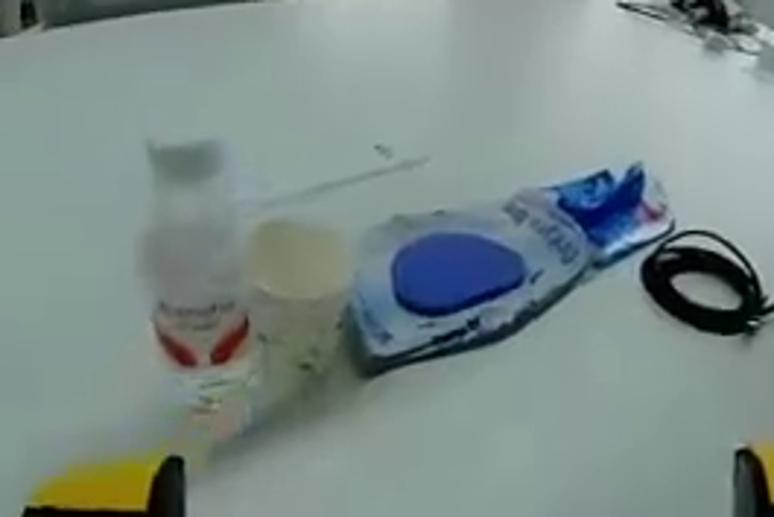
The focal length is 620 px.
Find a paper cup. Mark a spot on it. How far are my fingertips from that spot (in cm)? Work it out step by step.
Where the fingertips would meet: at (447, 427), depth ≈ 12.4 cm
Paper cup: at (302, 270), depth ≈ 32.4 cm
Ahead = object depth - fingertip depth = 32.4 - 12.4 = 20.0 cm
Right of the fingertips ≈ -8.2 cm
Down from the fingertips ≈ -0.7 cm
Total distance = sqrt(ahead^2 + right^2 + down^2) = sqrt(20.0^2 + (-8.2)^2 + (-0.7)^2) = 21.6 cm
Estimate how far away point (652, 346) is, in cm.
43.0
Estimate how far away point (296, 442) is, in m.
0.314
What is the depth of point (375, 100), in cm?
72.4
